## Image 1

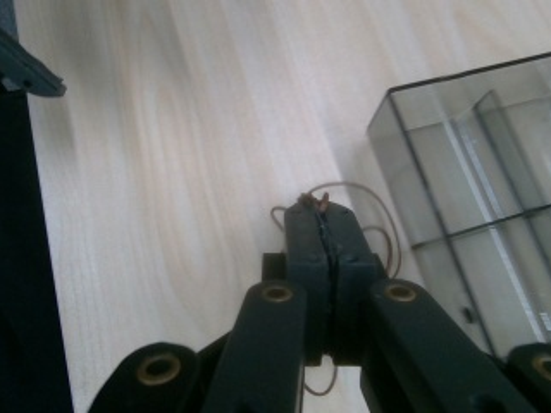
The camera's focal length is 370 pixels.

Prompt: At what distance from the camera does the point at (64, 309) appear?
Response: about 16.2 centimeters

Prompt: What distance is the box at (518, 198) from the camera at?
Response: about 18.8 centimeters

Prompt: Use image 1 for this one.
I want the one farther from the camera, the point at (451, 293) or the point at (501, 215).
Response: the point at (501, 215)

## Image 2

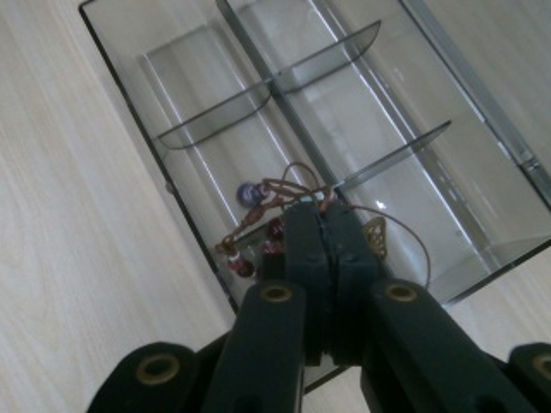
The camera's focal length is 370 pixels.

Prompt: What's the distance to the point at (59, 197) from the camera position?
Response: about 19.0 centimeters

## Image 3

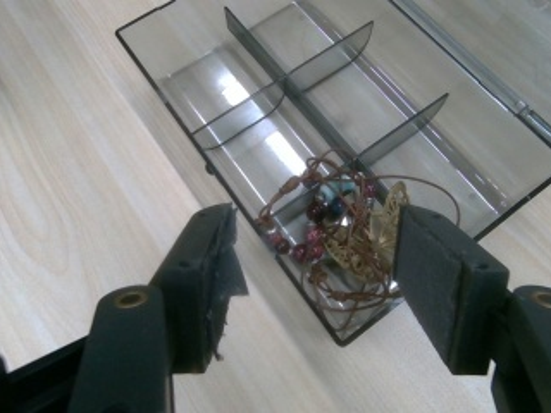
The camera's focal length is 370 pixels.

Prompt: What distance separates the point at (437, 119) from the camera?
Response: about 20.8 centimeters

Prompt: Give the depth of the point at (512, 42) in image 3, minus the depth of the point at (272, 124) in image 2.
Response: 3.2 centimeters

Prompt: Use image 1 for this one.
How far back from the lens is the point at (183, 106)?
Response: about 19.2 centimeters

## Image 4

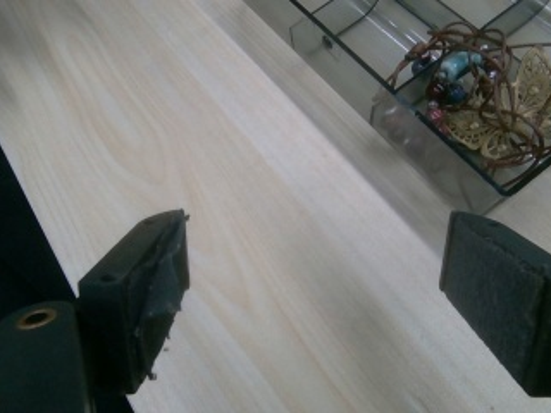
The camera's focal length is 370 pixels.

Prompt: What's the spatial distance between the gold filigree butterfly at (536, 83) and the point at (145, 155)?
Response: about 18.0 centimeters

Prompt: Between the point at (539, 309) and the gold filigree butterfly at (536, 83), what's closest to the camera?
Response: the point at (539, 309)

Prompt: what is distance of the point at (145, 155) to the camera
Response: about 19.4 centimeters

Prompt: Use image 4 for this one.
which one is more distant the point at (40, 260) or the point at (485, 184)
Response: the point at (40, 260)

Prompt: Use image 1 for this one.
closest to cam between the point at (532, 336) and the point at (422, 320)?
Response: the point at (422, 320)

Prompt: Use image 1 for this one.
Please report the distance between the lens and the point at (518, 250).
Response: about 18.0 centimeters

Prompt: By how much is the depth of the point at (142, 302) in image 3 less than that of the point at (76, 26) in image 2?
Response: 14.2 centimeters

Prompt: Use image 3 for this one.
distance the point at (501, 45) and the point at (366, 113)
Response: about 9.7 centimeters

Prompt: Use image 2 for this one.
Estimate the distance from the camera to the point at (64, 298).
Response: about 18.1 centimeters

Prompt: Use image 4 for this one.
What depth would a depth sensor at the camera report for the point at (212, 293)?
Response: about 16.5 centimeters

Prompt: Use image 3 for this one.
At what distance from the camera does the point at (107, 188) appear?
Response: about 20.8 centimeters

